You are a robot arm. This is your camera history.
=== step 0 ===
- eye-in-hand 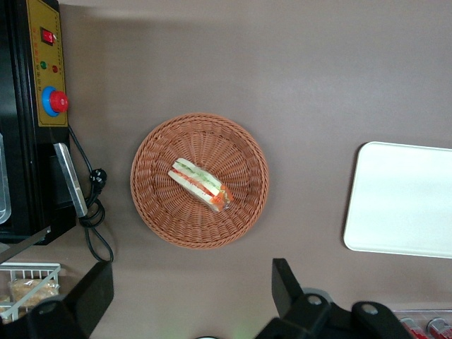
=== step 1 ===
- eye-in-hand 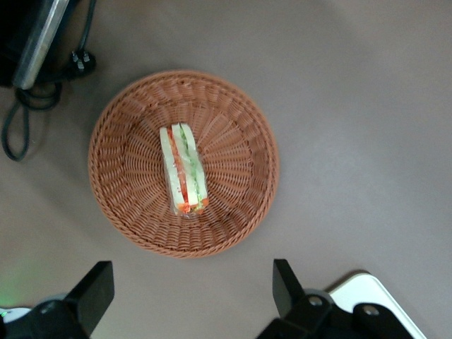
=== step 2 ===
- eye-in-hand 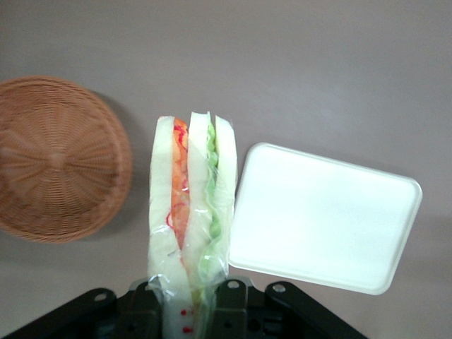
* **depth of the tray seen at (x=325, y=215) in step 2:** 22.7 in.
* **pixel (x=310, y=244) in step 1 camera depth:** 19.8 in.
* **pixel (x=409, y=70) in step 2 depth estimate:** 21.5 in.
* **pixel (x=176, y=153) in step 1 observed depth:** 16.3 in.
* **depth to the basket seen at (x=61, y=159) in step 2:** 20.4 in.
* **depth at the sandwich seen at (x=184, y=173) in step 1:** 16.0 in.
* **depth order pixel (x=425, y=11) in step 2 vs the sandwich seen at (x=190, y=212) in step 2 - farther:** Pixel (x=425, y=11) in step 2.
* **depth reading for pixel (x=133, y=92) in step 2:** 20.6 in.
